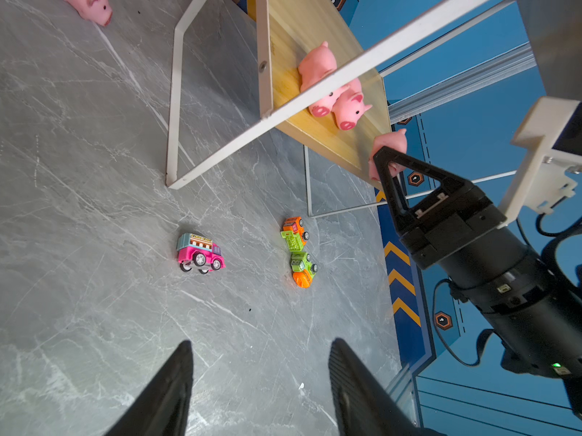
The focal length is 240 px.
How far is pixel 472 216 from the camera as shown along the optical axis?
19.3 cm

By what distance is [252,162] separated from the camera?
0.376 m

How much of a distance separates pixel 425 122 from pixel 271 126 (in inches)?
31.54

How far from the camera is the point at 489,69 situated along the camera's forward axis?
0.719 metres

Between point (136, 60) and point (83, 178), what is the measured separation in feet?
0.472

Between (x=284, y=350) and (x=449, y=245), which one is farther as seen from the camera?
(x=284, y=350)

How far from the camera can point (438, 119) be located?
0.795m

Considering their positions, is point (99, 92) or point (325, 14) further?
point (325, 14)

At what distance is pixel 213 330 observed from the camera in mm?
278

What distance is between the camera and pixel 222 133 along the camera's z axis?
1.106 ft

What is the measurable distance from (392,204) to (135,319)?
0.858 feet

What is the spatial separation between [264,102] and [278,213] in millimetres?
249

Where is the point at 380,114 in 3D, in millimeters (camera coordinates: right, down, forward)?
(130, -145, 380)

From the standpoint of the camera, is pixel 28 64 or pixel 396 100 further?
pixel 396 100

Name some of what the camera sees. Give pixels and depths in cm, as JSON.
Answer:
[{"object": "green-and-orange car", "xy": [304, 269], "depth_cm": 39.9}, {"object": "orange-and-green truck", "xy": [295, 233], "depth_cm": 39.7}]

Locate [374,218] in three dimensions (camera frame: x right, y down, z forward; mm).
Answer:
(244, 1, 770)

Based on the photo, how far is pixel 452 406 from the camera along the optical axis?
0.728 meters

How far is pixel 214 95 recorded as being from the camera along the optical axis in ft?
1.101
